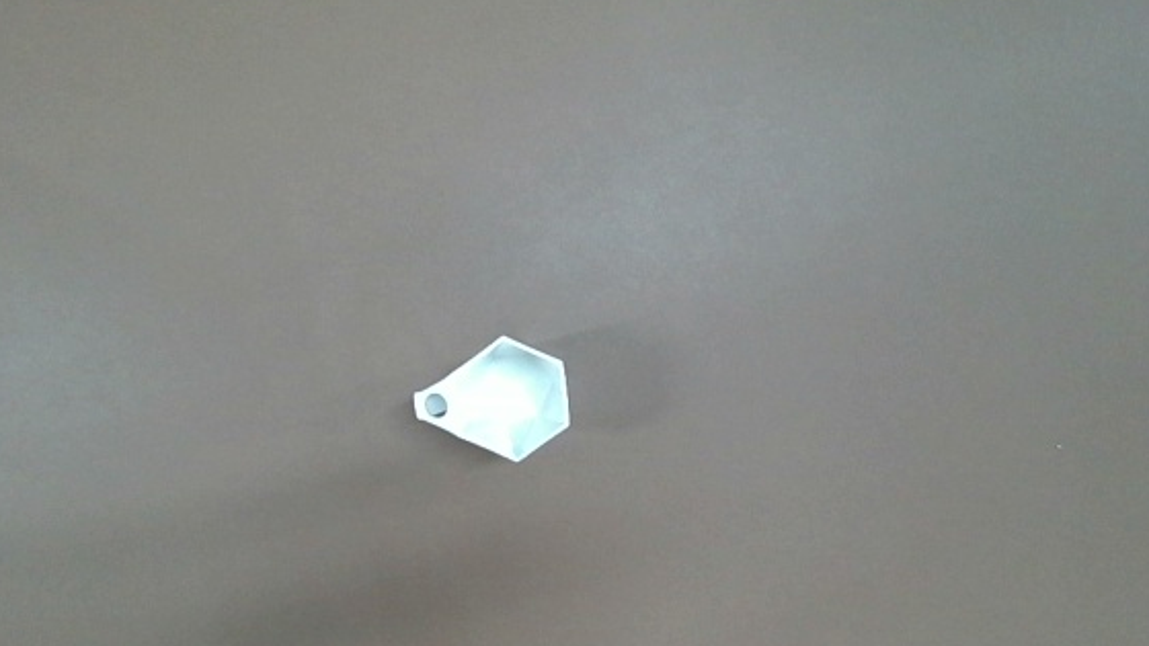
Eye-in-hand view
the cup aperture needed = 9.5 cm
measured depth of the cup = 58.1 cm
